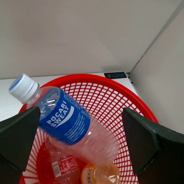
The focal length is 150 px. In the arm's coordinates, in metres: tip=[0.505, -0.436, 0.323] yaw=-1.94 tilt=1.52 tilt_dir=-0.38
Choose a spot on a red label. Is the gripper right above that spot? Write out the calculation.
Red label: pixel (63, 165)
Going straight down, the gripper lands at: (44, 165)
Offset right in the picture ≈ 0.045 m
Offset up in the picture ≈ 0.000 m
Picture right, in the arm's axes = (cos(yaw), sin(yaw)) = (cos(-1.94), sin(-1.94)) = (-0.361, -0.933)
Picture up, in the arm's axes = (-sin(yaw), cos(yaw)) = (0.933, -0.361)
Move = offset right × picture right + offset up × picture up = 0.045 × (-0.361, -0.933) + 0.000 × (0.933, -0.361) = (-0.016, -0.042) m
New position = tip + move = (0.505, -0.436) + (-0.016, -0.042) = (0.489, -0.478) m
Length of the move = √((-0.016)² + (-0.042)²) = 0.045 m
Lined up (within 0.02 m)? 0.045 ≥ 0.02, so no
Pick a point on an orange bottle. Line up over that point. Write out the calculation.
Orange bottle: pixel (100, 174)
Going straight down, the gripper lands at: (44, 165)
Offset right in the picture ≈ 0.104 m
Offset up in the picture ≈ -0.027 m
Picture right, in the arm's axes = (cos(yaw), sin(yaw)) = (cos(-1.94), sin(-1.94)) = (-0.361, -0.933)
Picture up, in the arm's axes = (-sin(yaw), cos(yaw)) = (0.933, -0.361)
Move = offset right × picture right + offset up × picture up = 0.104 × (-0.361, -0.933) + (-0.027) × (0.933, -0.361) = (-0.063, -0.087) m
New position = tip + move = (0.505, -0.436) + (-0.063, -0.087) = (0.442, -0.523) m
Length of the move = √((-0.063)² + (-0.087)²) = 0.107 m
Lined up to begin with (within 0.02 m)? 0.107 ≥ 0.02, so no
